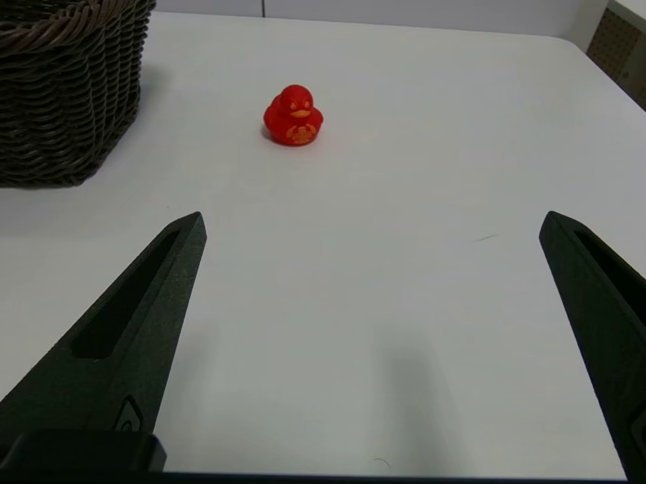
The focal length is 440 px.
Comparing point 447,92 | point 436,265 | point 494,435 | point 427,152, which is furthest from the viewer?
point 447,92

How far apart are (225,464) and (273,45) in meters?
0.469

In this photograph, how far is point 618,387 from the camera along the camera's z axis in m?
0.086

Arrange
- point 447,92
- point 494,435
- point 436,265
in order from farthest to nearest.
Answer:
point 447,92 → point 436,265 → point 494,435

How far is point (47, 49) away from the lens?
224 millimetres

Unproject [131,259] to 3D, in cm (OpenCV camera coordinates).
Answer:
(-10.7, 1.0, 24.7)

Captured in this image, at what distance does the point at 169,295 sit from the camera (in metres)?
0.100

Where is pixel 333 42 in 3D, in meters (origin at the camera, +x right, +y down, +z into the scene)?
(0.013, -0.243, 0.533)

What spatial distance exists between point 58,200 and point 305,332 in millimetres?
187

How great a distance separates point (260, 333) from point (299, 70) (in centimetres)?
33.4

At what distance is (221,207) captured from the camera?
0.282m

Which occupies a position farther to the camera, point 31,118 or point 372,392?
point 31,118

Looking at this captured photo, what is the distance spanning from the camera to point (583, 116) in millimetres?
412

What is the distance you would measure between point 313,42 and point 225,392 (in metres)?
0.459

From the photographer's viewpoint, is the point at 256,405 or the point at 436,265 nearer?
the point at 256,405

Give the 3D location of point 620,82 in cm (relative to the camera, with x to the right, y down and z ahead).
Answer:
(56.1, -30.2, 81.1)

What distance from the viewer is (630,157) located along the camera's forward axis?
14.07 inches

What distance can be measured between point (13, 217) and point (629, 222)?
1.295 ft

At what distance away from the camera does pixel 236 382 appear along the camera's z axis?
19.1 cm

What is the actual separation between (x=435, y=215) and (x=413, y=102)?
6.85 inches

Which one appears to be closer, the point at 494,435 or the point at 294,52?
the point at 494,435

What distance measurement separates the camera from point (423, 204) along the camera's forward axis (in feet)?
0.970

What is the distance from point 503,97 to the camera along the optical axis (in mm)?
435
